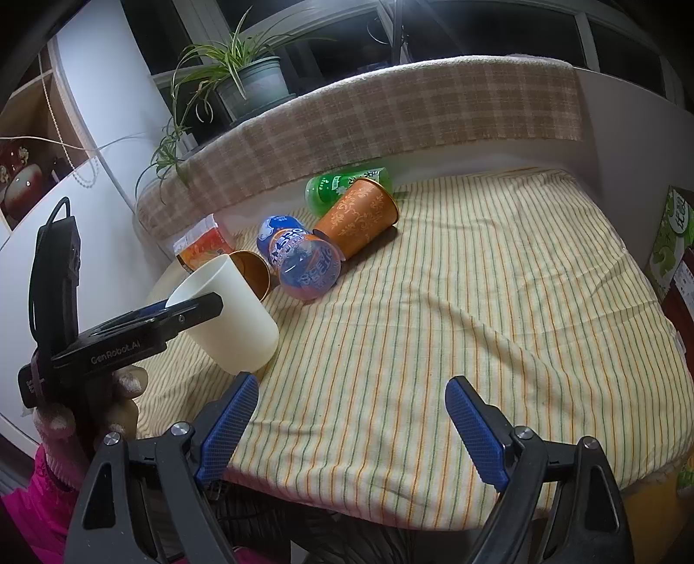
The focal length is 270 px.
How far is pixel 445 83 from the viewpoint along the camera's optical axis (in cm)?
25.0

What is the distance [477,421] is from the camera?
0.075 m

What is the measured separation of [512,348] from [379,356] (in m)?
0.105

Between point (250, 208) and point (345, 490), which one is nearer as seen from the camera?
point (345, 490)

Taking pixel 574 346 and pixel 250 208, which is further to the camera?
pixel 250 208

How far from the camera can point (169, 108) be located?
0.553 meters

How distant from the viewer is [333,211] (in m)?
0.286

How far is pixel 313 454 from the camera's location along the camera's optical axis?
169mm

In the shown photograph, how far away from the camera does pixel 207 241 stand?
15.93 inches

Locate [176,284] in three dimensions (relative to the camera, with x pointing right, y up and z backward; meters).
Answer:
(-0.359, 0.032, -0.474)

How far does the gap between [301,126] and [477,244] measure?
11.86 inches

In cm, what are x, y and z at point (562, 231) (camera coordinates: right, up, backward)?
(23.7, 7.5, -21.8)

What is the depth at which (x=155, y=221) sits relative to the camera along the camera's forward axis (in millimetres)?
520

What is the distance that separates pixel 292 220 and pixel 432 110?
247 mm

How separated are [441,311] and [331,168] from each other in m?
0.295

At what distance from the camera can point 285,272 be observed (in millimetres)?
250

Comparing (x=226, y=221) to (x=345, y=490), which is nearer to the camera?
(x=345, y=490)

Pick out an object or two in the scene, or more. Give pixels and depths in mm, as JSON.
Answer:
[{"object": "striped table", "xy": [477, 304], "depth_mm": 207}, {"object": "potted plant", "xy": [251, 83], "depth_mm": 359}]
